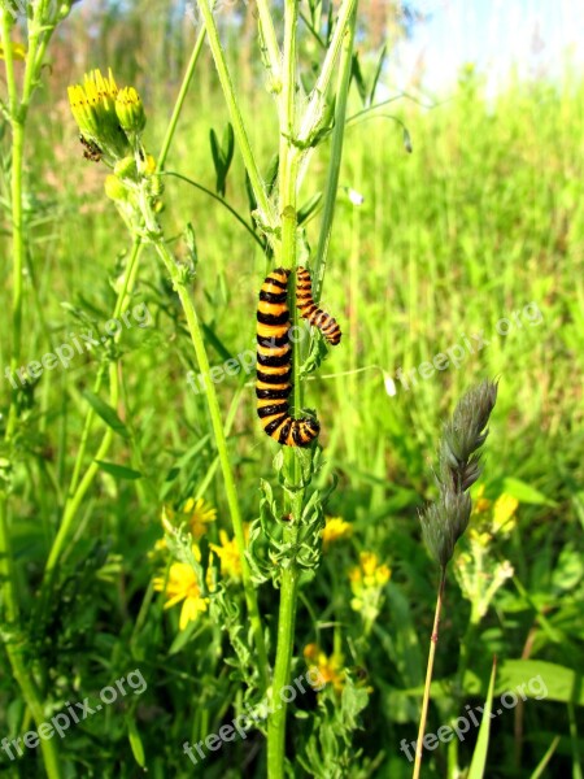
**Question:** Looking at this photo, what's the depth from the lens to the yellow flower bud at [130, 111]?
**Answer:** approximately 145 mm

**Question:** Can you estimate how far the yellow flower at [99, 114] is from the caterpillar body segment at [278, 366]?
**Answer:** approximately 42 mm

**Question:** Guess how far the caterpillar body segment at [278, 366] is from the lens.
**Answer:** approximately 140 mm

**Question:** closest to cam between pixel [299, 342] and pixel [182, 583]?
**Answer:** pixel [299, 342]

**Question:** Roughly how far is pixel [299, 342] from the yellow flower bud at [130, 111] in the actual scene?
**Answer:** approximately 38 mm

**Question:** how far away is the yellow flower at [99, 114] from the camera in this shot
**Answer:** approximately 148 mm

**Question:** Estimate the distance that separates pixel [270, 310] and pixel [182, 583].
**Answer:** approximately 69 mm

